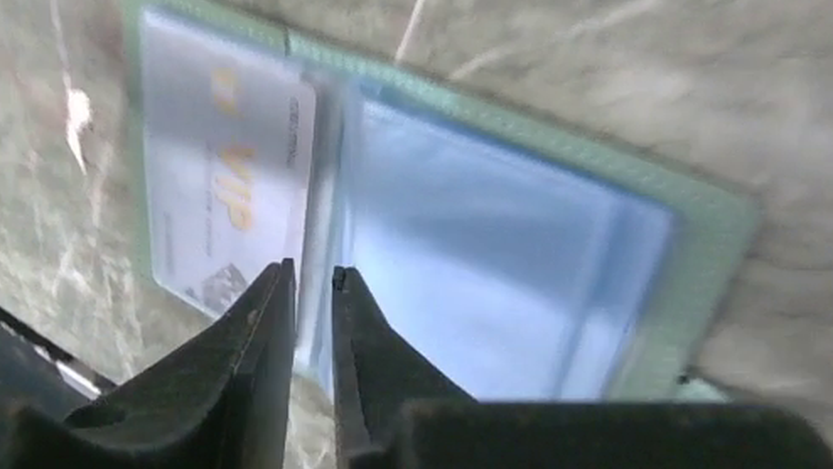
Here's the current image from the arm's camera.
Estimate how far from the lens the silvery-white card is.
The scene depth at the silvery-white card is 0.190 m.
Does the extended centerline of the gripper come within 0.01 m of the silvery-white card? (Y/N)
N
